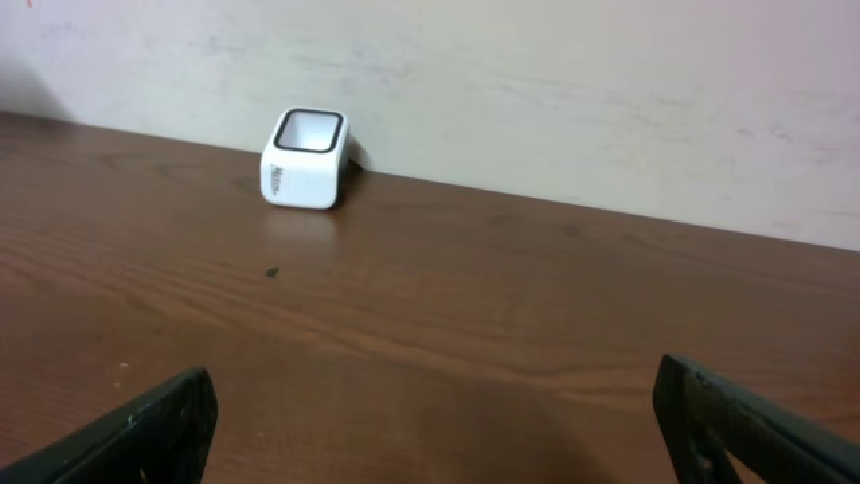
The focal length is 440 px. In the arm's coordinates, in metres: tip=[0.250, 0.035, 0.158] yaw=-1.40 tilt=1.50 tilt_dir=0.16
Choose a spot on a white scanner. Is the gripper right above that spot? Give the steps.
White scanner: pixel (303, 162)
Spot straight below the gripper: below the image
Gap right in the image ≈ -0.129 m
Gap up in the image ≈ 0.388 m
Image right, in the arm's axes = (cos(yaw), sin(yaw)) = (cos(-1.40), sin(-1.40)) = (0.170, -0.985)
Image up, in the arm's axes = (-sin(yaw), cos(yaw)) = (0.985, 0.170)
Move = gap right × image right + gap up × image up = -0.129 × (0.170, -0.985) + 0.388 × (0.985, 0.170) = (0.360, 0.193) m
Goal = tip + move = (0.250, 0.035) + (0.360, 0.193) = (0.610, 0.228) m
Distance to move = √(0.360² + 0.193²) = 0.408 m
Lined up (within 0.02 m)? 0.408 ≥ 0.02, so no
